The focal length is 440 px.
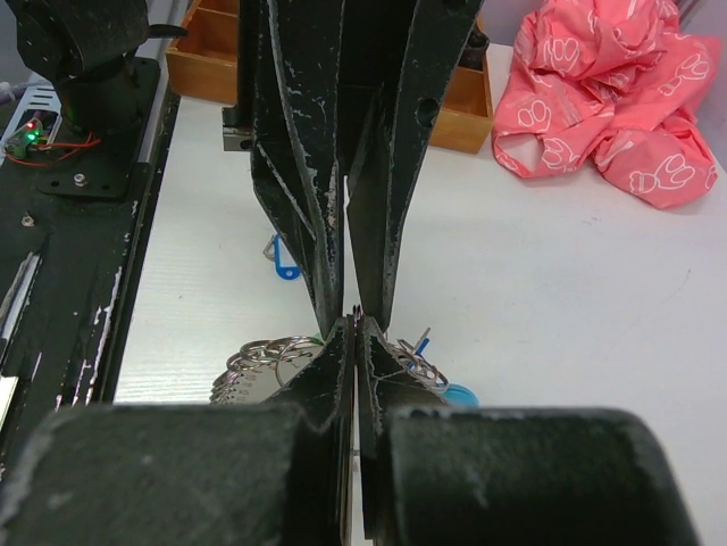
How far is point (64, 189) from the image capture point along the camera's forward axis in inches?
14.66

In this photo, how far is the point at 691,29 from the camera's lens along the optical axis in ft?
2.18

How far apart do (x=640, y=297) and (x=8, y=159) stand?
0.60 meters

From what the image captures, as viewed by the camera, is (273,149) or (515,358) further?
(515,358)

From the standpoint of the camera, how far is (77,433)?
33mm

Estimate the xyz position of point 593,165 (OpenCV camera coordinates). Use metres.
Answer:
(0.283, -0.134, 0.542)

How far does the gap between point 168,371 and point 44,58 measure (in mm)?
245

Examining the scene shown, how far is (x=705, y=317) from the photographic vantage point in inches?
17.58

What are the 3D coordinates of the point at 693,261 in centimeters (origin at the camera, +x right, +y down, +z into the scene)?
(36.7, -1.5, 48.7)

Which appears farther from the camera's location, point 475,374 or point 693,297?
point 693,297

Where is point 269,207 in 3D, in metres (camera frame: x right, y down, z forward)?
(-0.039, -0.028, 0.184)

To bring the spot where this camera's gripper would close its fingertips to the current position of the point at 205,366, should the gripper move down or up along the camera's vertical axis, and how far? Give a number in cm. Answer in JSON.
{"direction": "down", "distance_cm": 5.2}

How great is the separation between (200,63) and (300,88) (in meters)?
0.38

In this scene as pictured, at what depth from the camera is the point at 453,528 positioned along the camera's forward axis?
2.9cm

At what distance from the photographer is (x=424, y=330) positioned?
0.38 metres

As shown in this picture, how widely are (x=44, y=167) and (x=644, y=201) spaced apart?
629 mm

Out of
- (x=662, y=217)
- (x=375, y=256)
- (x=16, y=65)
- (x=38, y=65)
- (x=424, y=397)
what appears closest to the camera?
(x=424, y=397)

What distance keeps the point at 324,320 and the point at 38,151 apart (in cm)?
38.2

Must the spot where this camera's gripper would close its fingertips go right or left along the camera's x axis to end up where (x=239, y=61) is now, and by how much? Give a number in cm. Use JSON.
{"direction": "left", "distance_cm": 4.4}

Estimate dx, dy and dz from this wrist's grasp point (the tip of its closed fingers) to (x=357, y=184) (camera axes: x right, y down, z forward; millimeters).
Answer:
(0, -51, 18)

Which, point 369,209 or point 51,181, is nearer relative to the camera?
point 369,209

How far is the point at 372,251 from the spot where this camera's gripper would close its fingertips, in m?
0.03

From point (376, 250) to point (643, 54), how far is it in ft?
1.82

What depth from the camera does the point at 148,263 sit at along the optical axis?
363 mm

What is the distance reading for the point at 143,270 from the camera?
359 mm

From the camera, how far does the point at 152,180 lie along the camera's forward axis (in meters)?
0.41

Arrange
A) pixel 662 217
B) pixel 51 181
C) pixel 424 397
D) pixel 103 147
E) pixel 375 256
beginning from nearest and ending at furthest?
pixel 424 397
pixel 375 256
pixel 51 181
pixel 103 147
pixel 662 217
